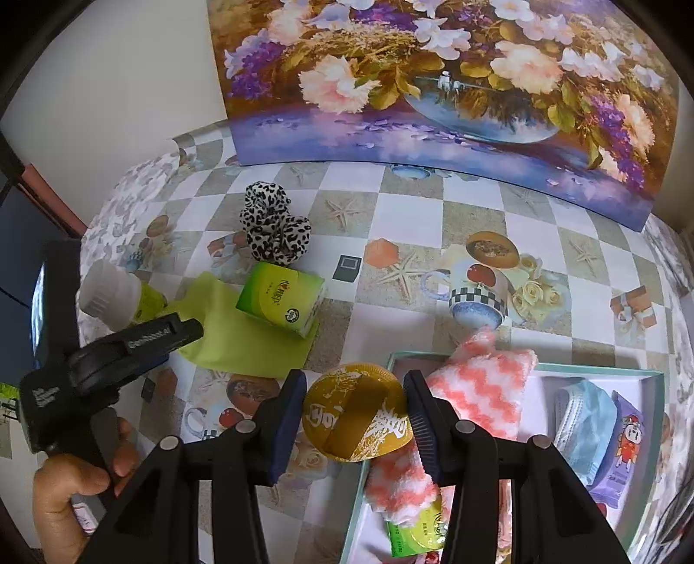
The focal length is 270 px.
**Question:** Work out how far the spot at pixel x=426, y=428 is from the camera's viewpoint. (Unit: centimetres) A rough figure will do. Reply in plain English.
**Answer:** The spot at pixel x=426, y=428 lies at roughly 8 centimetres from the camera.

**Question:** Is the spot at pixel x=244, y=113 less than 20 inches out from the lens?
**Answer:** Yep

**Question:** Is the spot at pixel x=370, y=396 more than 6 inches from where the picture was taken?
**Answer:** Nope

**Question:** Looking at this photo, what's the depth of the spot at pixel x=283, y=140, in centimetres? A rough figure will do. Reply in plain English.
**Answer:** The depth of the spot at pixel x=283, y=140 is 28 centimetres.

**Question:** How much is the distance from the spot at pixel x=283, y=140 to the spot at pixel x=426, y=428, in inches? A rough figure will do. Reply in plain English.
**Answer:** Between the spot at pixel x=283, y=140 and the spot at pixel x=426, y=428, the distance is 13 inches.

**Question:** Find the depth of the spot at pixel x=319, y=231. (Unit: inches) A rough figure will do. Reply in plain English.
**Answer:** From the lens, the spot at pixel x=319, y=231 is about 10 inches away.

